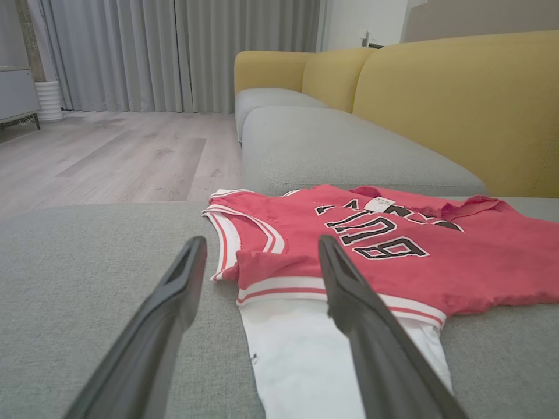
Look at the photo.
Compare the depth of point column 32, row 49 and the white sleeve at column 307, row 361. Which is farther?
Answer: point column 32, row 49
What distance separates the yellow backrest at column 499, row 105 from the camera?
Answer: 29.3 inches
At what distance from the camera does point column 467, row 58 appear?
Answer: 34.2 inches
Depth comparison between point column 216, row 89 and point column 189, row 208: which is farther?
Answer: point column 216, row 89
